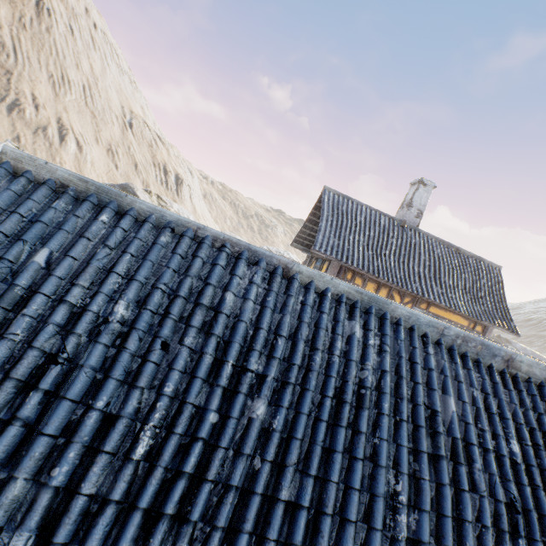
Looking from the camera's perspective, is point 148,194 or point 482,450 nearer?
point 482,450

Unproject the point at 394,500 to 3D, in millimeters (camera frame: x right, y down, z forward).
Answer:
(980, 1833, 2201)

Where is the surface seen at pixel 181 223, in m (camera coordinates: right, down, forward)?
(-0.90, -0.48, 2.68)

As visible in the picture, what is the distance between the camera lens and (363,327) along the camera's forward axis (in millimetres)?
2865

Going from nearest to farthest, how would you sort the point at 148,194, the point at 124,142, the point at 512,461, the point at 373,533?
the point at 373,533 < the point at 512,461 < the point at 148,194 < the point at 124,142

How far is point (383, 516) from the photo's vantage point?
2.13m

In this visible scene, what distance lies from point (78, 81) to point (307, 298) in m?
71.8

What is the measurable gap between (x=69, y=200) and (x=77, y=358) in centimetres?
144

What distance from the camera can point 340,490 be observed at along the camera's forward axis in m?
2.15

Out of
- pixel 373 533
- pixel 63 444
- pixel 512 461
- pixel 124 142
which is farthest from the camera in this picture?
pixel 124 142

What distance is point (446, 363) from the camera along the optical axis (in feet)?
9.69

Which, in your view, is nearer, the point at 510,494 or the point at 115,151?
the point at 510,494

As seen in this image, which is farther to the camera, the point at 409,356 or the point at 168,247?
the point at 409,356

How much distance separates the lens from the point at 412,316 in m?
3.05

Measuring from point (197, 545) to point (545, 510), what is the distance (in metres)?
3.12

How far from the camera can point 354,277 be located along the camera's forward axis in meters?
11.3

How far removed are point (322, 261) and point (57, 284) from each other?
36.9 feet

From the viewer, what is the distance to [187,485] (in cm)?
185

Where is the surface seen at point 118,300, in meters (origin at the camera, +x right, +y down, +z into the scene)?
(-1.25, 0.22, 2.21)

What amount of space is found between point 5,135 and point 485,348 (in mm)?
53333

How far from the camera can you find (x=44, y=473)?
1646 mm

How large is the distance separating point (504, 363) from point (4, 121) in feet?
183

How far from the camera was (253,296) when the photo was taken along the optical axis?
8.47 ft
